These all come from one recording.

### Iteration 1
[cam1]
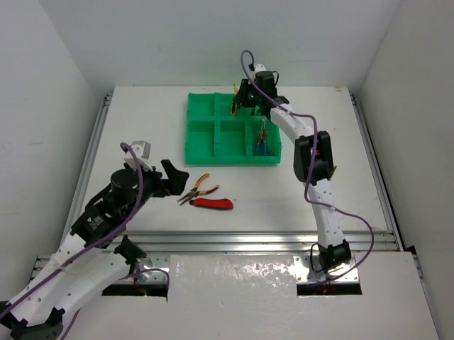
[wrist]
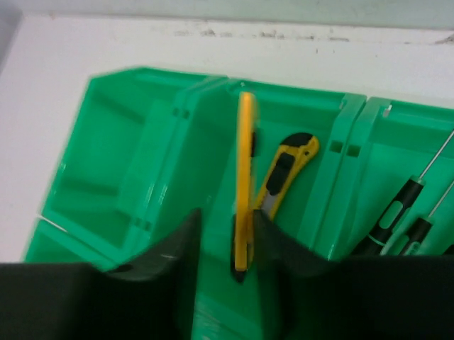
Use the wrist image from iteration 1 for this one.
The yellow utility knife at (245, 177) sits 13.4 centimetres from the camera.
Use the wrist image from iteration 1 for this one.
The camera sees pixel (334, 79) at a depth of 25.1 centimetres.

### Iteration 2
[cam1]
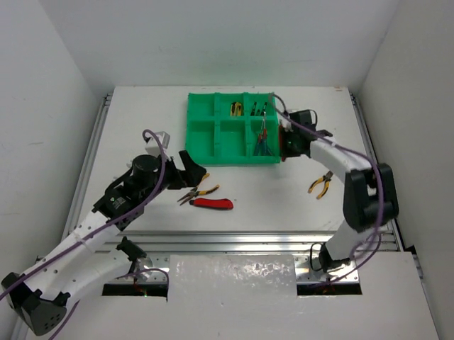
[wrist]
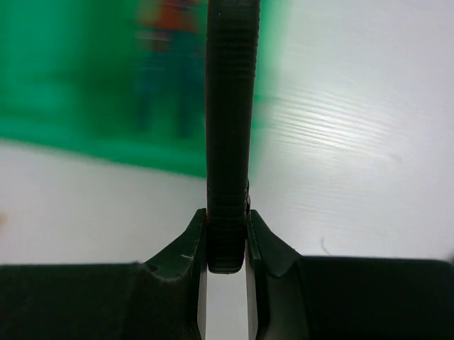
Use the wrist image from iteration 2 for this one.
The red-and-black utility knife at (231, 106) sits 9.1 centimetres from the camera.
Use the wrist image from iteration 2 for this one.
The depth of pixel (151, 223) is 24.7 centimetres.
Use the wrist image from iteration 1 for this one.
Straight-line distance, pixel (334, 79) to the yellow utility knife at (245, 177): 16.9 centimetres.
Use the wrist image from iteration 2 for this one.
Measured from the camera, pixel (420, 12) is 19.3 centimetres away.
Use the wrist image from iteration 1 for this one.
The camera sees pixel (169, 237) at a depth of 10.4 centimetres.
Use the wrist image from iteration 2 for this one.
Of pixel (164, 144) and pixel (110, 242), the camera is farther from pixel (110, 242).
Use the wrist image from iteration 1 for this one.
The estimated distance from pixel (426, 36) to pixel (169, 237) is 26.1 centimetres.
